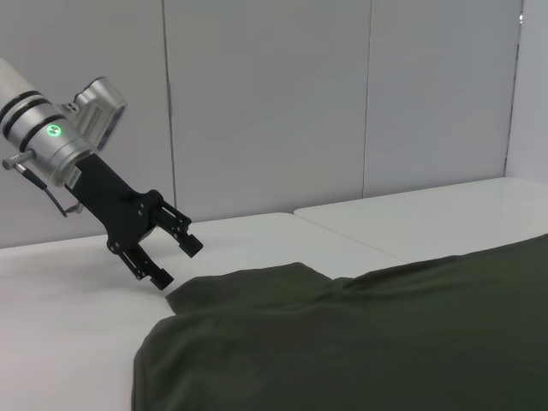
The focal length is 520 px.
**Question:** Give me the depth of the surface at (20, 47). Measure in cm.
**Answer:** 71.5 cm

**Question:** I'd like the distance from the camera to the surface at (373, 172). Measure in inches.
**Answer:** 41.6 in

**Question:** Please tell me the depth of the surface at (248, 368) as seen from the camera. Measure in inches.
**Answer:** 16.6 in

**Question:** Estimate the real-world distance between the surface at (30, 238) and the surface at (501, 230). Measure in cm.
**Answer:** 71.5 cm

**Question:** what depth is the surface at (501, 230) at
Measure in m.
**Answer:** 0.815 m

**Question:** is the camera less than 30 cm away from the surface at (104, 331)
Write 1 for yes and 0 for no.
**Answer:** 0

